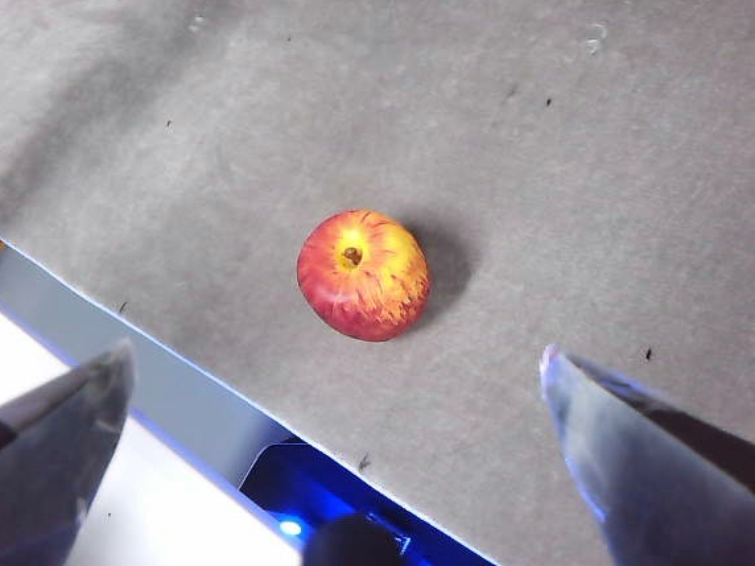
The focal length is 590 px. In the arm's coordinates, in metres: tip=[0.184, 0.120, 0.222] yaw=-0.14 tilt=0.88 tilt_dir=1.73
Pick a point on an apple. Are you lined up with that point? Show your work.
Apple: pixel (363, 275)
Where the gripper would land if it went straight down: (472, 469)
Error right in the picture ≈ -0.040 m
Error up in the picture ≈ 0.089 m
Picture right, in the arm's axes = (cos(yaw), sin(yaw)) = (cos(-0.14), sin(-0.14)) = (0.990, -0.140)
Picture up, in the arm's axes = (-sin(yaw), cos(yaw)) = (0.140, 0.990)
Move = error right × picture right + error up × picture up = -0.040 × (0.990, -0.140) + 0.089 × (0.140, 0.990) = (-0.027, 0.094) m
Goal = tip + move = (0.184, 0.120) + (-0.027, 0.094) = (0.157, 0.214) m
Length of the move = √((-0.027)² + 0.094²) = 0.098 m
Lined up (within 0.02 m)? 0.098 ≥ 0.02, so no
